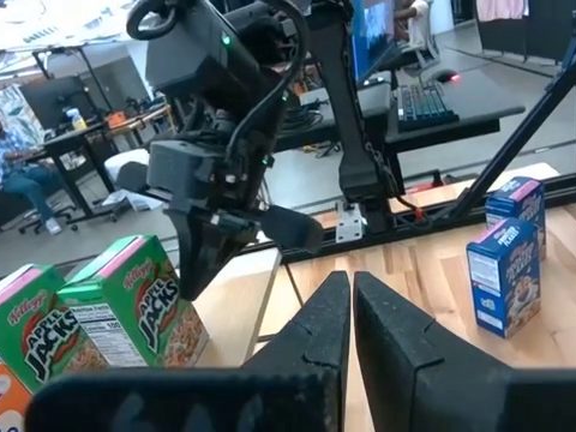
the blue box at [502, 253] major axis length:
136 millimeters
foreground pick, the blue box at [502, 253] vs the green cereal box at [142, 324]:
the green cereal box
